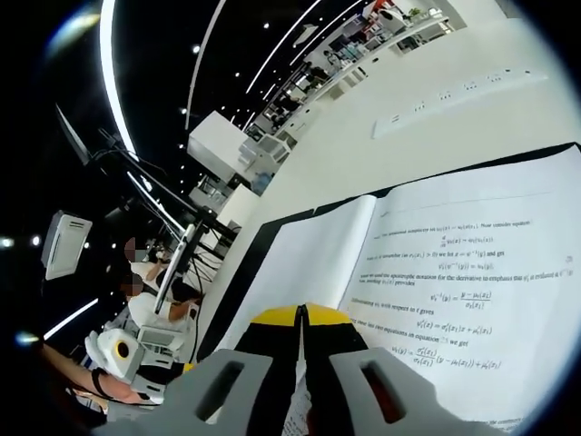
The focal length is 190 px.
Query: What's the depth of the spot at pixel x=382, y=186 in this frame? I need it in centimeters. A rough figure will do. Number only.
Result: 18
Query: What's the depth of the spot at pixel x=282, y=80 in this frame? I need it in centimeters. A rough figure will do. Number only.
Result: 422
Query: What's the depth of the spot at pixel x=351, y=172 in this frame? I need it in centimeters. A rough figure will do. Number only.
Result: 25
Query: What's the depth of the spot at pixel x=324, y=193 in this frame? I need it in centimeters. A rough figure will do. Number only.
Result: 27
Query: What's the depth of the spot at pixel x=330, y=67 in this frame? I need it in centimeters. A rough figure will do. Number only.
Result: 371
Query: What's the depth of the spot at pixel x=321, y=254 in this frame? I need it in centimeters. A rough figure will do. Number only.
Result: 18
